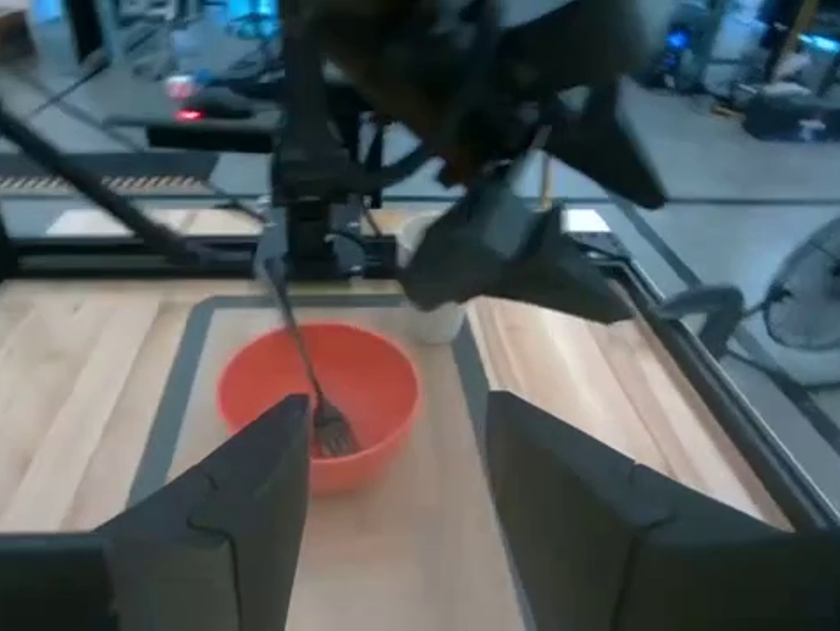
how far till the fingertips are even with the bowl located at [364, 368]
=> Roughly 337 millimeters.
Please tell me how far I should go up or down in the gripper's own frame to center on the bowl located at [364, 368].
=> Down by 152 millimeters.
